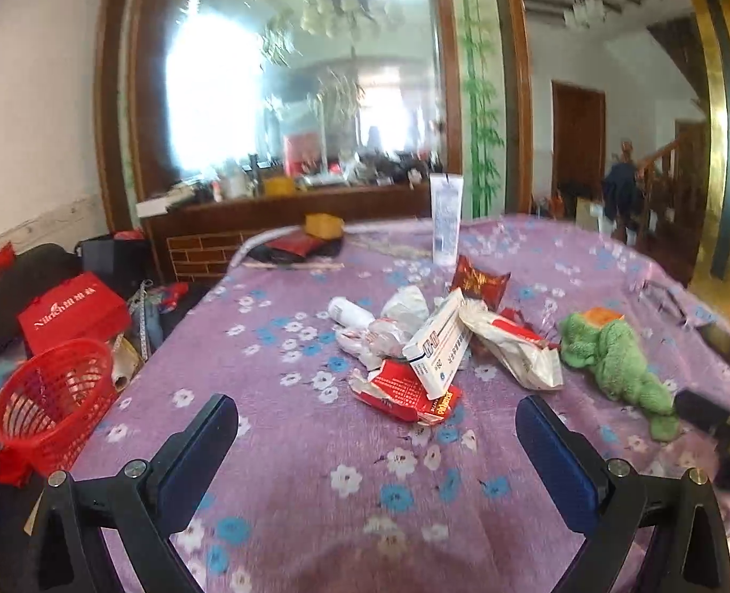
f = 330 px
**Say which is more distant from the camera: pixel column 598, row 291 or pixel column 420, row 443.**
Pixel column 598, row 291

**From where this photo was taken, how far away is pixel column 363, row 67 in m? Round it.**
0.98 m

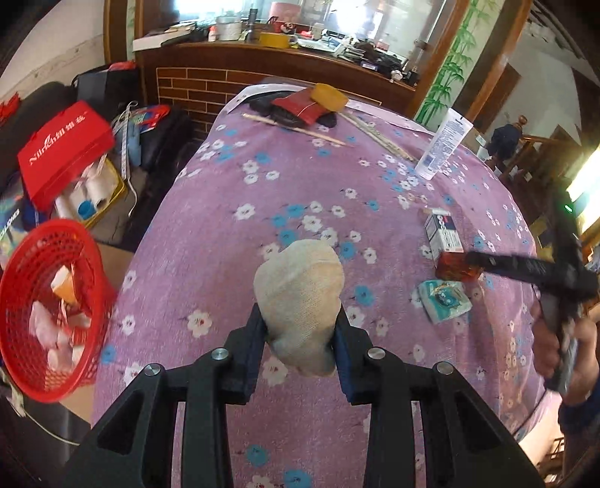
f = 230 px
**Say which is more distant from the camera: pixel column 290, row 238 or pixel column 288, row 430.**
Pixel column 290, row 238

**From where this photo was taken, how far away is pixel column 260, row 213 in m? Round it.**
0.27 m

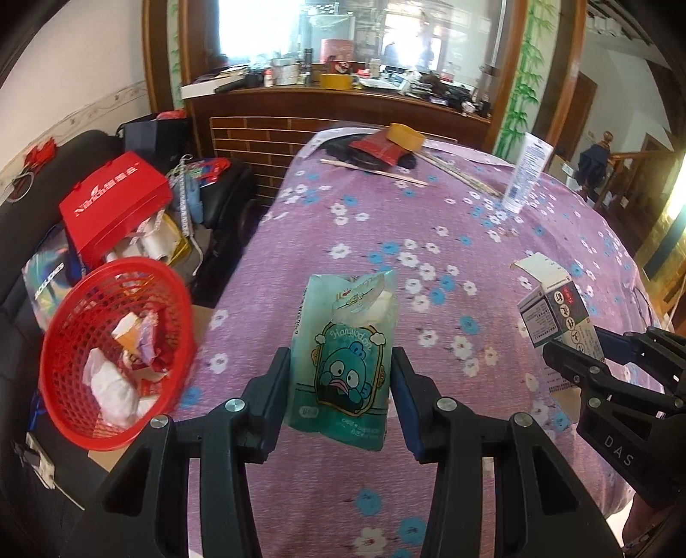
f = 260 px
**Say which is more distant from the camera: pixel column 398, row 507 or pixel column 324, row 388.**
Pixel column 398, row 507

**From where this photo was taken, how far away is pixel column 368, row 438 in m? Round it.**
0.10 m

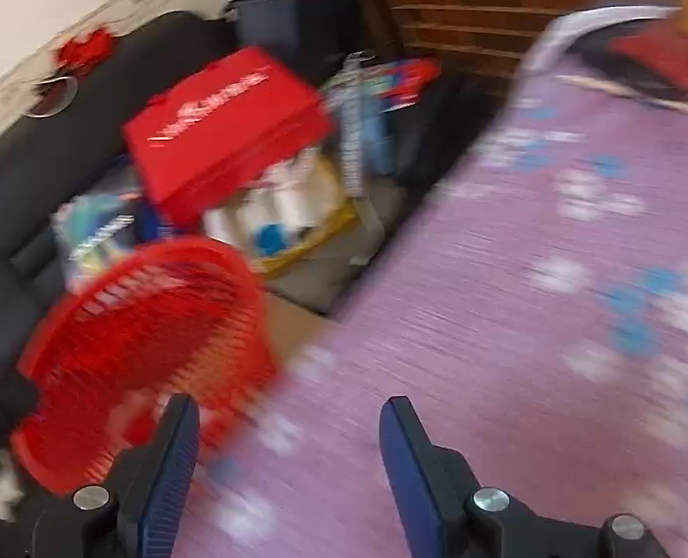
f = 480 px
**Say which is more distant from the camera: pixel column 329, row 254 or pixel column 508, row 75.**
Pixel column 508, row 75

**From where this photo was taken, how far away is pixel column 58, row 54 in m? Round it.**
1.01 m

